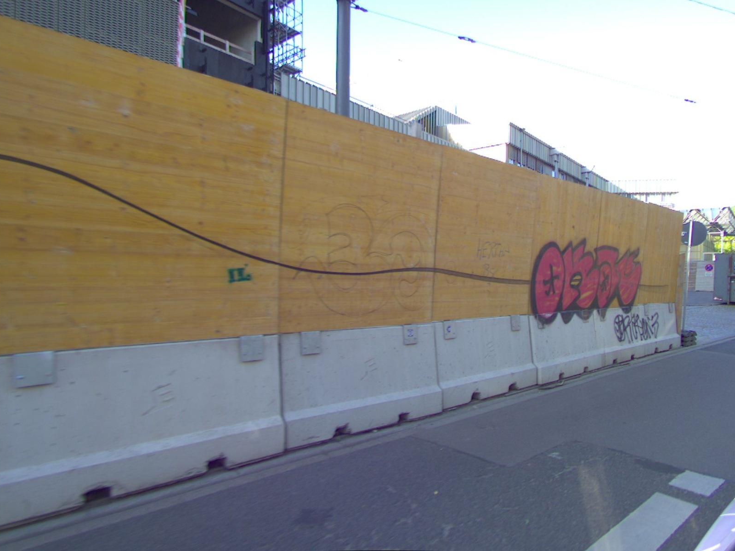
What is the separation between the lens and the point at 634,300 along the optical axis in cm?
892

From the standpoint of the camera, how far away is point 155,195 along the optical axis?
346 centimetres

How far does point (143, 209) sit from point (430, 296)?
313cm

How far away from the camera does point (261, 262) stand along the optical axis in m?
4.03

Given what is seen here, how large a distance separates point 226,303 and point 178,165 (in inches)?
43.6

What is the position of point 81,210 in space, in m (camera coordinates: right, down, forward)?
(-1.96, -0.43, 3.21)

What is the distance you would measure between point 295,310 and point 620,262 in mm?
6767

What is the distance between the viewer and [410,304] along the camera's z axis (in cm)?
513

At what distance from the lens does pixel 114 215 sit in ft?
10.9

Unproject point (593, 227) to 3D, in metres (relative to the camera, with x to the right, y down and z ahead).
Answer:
(3.85, -0.79, 7.60)

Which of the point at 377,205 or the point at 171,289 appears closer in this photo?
the point at 171,289

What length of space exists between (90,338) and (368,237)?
8.39 ft

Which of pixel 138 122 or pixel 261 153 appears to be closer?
pixel 138 122

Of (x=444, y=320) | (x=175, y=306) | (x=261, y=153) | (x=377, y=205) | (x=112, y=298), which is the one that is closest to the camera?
(x=112, y=298)

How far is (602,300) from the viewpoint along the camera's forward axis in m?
7.97

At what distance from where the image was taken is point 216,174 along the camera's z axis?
3.75 metres

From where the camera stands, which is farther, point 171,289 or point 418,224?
point 418,224

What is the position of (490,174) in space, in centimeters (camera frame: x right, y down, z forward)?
(159, -126, 582)

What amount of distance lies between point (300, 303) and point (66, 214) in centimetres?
191

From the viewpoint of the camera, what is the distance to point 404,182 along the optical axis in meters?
4.96

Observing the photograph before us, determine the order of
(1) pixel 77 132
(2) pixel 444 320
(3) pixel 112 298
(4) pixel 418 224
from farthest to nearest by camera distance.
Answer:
(2) pixel 444 320
(4) pixel 418 224
(3) pixel 112 298
(1) pixel 77 132

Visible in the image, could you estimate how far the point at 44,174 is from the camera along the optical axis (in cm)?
306

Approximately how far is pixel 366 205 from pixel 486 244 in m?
1.99
